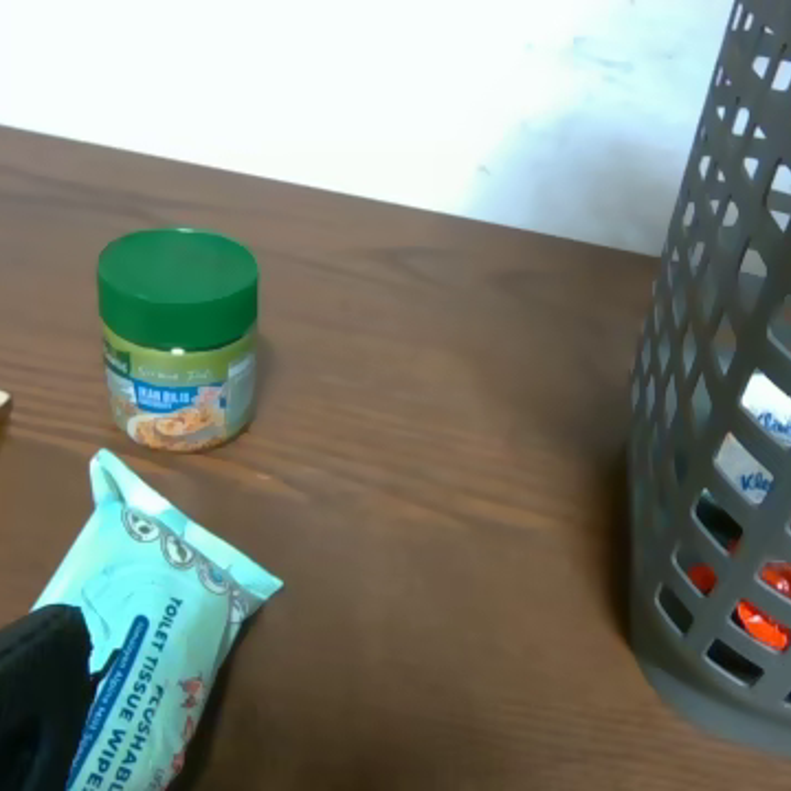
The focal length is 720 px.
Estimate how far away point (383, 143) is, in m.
0.578
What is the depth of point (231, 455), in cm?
33.8
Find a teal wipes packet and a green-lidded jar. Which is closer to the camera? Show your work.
Teal wipes packet: at (165, 589), depth ≈ 22.4 cm
Green-lidded jar: at (176, 273), depth ≈ 29.7 cm
Compare the depths: 22.4 < 29.7
Answer: teal wipes packet
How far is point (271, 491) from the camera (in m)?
0.326
